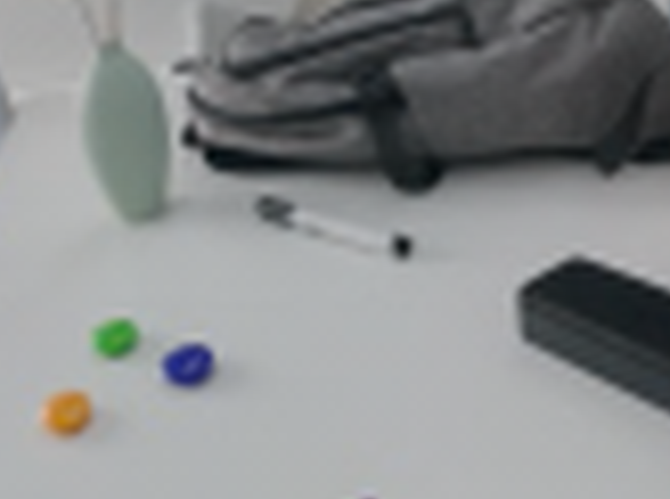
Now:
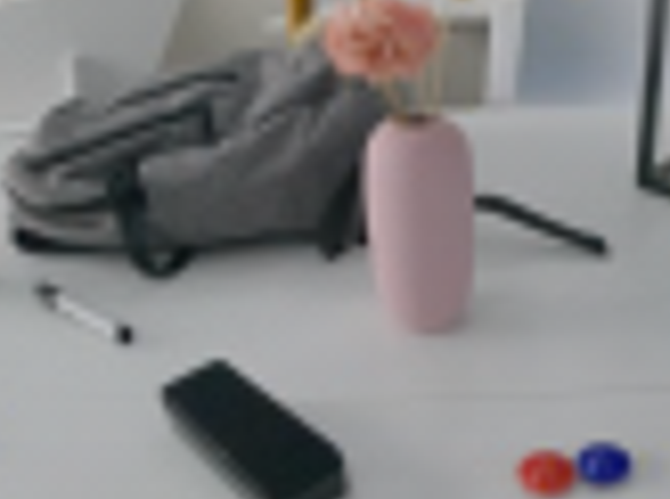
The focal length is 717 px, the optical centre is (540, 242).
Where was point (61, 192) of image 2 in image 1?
[288, 96]
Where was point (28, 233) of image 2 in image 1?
[226, 150]
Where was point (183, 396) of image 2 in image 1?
[553, 293]
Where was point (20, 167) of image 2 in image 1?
[219, 75]
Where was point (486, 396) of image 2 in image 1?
out of view
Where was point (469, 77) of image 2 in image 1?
hidden
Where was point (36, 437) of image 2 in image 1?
[324, 359]
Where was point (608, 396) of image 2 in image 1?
out of view
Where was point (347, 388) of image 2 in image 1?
out of view
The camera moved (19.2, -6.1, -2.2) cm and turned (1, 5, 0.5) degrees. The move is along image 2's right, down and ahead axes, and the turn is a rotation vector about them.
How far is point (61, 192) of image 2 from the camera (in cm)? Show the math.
Same point in image 1: (288, 96)
Lens distortion: too large to triangulate
Estimated depth ≈ 56.3 cm
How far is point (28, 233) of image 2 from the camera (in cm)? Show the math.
Same point in image 1: (226, 150)
Lens distortion: too large to triangulate
Estimated depth ≈ 60.5 cm
